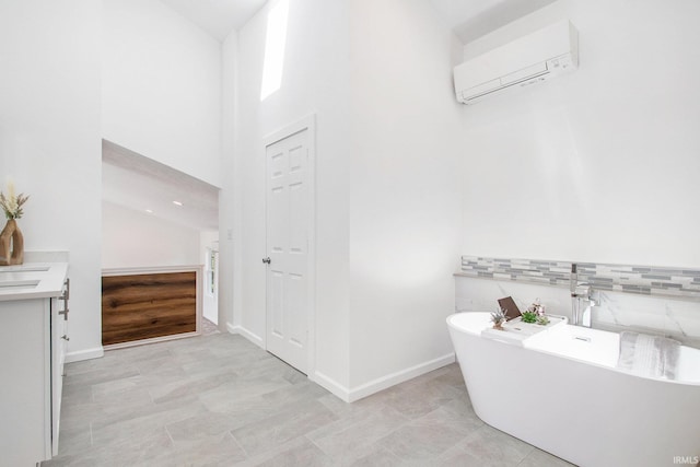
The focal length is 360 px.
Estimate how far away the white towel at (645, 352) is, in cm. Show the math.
Edge pixels: (619, 351), (678, 359)
Actual span ≈ 31.6 cm
Span in the image = √((678 - 619)² + (359 - 351)²) = 60 px
Distance = focal length · actual span / span in the image = 360 · 31.6 / 60 = 189.6 cm
